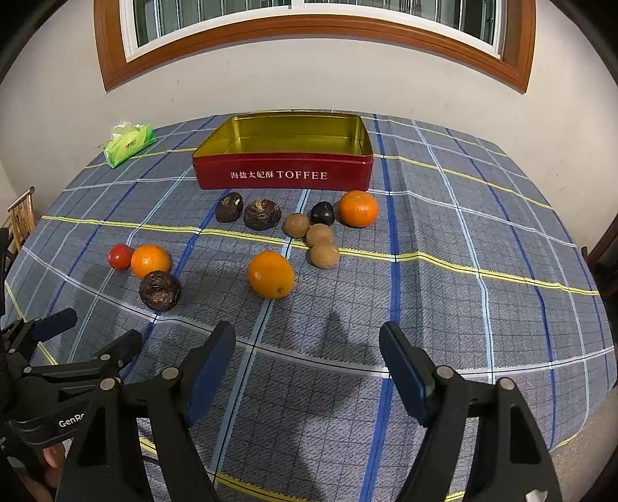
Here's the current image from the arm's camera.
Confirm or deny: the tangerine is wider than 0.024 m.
Yes
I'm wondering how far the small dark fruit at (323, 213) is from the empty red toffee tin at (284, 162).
0.084 m
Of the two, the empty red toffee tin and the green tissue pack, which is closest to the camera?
The empty red toffee tin
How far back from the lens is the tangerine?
0.227 m
